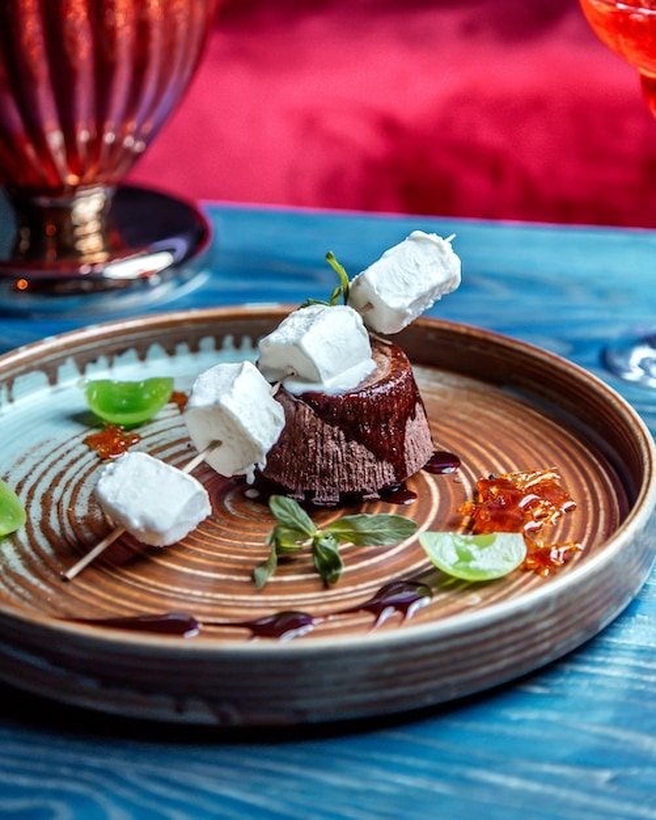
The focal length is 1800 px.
> Length of the glass stem at (x=63, y=225) (longest side)?
Options: 51 mm | 105 mm
51 mm
> I'm about to grab the white marshmallow cube on skewer at (x=233, y=418). How wide is it?
Options: 58 mm | 37 mm | 90 mm | 24 mm
37 mm
> What distance is the wooden skewer at (x=122, y=528) from the camera at?
Options: 361 mm | 666 mm | 1228 mm | 2265 mm
666 mm
